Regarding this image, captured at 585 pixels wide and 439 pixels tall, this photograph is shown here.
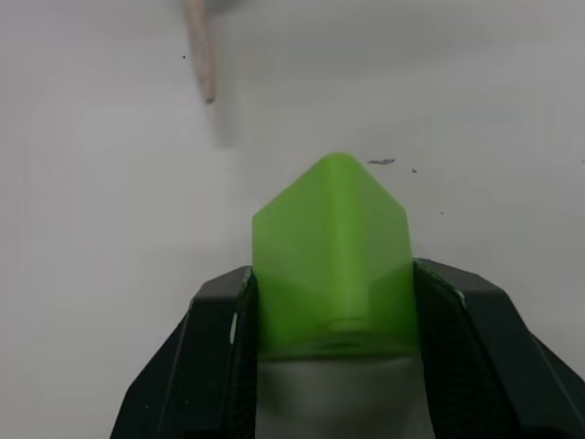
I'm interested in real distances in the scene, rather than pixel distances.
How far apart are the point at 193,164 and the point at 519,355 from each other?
75mm

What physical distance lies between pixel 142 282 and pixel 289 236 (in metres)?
0.033

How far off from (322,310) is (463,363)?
2.1 centimetres

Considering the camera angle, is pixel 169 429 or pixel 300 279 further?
pixel 300 279

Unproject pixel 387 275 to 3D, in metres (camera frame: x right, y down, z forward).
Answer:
(0.016, 0.009, 0.083)

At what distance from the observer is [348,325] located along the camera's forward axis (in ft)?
0.238

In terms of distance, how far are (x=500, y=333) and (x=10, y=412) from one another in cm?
8.6

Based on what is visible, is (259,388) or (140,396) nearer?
(140,396)

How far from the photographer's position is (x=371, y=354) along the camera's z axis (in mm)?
90

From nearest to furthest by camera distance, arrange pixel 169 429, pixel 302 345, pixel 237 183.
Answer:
pixel 169 429, pixel 302 345, pixel 237 183

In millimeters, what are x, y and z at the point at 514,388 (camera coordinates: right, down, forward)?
(27, 21, 60)

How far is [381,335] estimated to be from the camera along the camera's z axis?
0.077 metres

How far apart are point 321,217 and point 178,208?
0.037 meters

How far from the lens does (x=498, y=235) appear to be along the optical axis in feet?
0.334

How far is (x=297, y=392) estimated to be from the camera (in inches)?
3.56

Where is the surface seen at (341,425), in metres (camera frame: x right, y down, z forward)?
(0.009, 0.037, 0.087)

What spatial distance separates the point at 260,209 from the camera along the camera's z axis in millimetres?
100

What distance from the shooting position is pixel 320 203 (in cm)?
8.2

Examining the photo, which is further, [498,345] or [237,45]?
[237,45]

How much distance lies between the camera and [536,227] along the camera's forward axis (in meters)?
0.103

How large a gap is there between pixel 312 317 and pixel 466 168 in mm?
54

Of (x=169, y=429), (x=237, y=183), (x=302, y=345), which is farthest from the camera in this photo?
(x=237, y=183)

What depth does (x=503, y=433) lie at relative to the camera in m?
0.060
